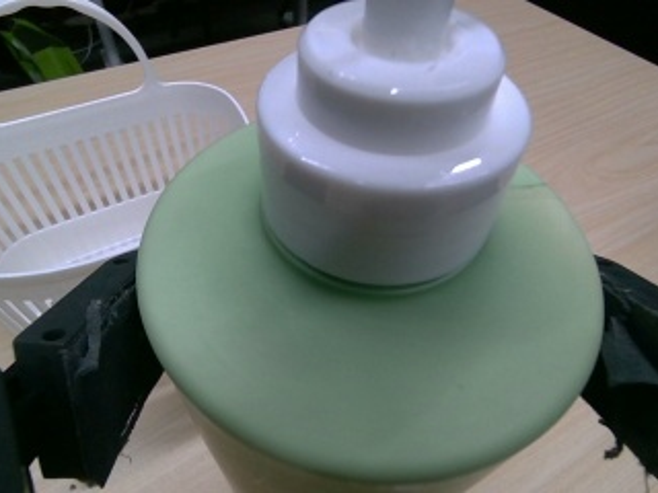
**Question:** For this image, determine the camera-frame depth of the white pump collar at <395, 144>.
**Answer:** Estimated at 5.0 cm.

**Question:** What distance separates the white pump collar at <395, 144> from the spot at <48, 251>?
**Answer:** I get 28.5 cm.

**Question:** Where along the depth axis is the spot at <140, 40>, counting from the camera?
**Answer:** It's 172.9 cm away.

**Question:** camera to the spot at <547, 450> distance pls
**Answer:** The camera is 23.2 cm from the spot at <547, 450>.

